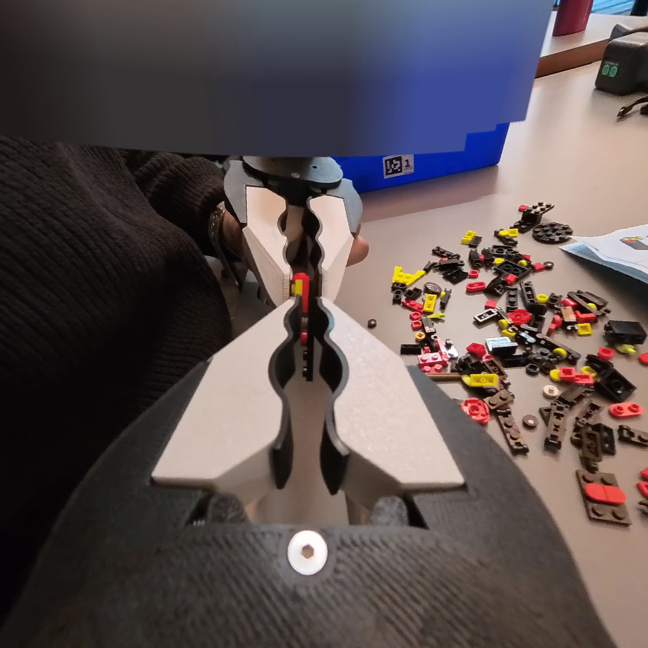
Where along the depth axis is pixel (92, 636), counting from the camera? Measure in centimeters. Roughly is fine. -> Roughly 4cm.
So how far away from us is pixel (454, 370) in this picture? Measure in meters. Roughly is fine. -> Roughly 0.24m.
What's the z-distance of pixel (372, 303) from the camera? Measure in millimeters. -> Roughly 315mm.
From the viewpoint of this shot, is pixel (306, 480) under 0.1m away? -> Nope.
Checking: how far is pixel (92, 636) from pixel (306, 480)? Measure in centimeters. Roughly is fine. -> Roughly 18cm.
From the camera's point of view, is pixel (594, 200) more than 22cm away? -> Yep.
